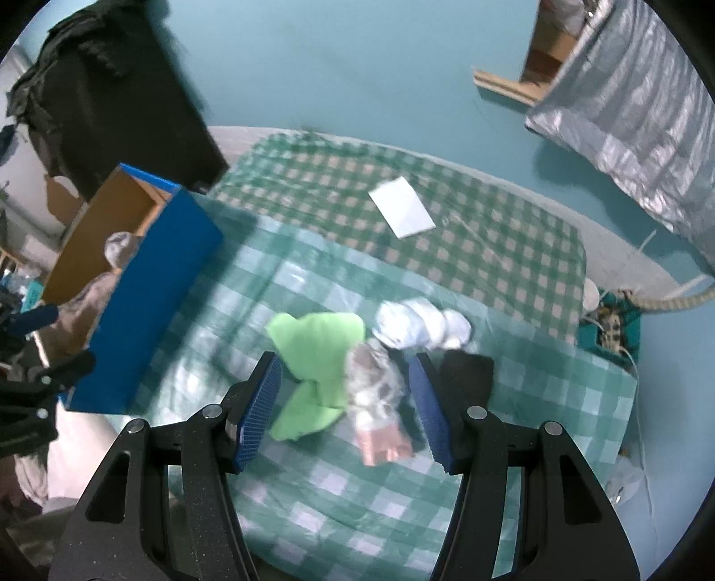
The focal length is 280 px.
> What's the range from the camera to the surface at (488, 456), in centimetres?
5.6 centimetres
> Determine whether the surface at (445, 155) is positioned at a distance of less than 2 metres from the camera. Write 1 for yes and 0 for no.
1
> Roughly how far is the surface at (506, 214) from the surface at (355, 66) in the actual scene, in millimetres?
572 millimetres
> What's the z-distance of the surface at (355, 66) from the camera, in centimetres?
52.3 centimetres
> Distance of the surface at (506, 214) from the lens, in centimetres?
67.0 centimetres
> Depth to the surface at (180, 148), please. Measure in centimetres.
85.0 centimetres
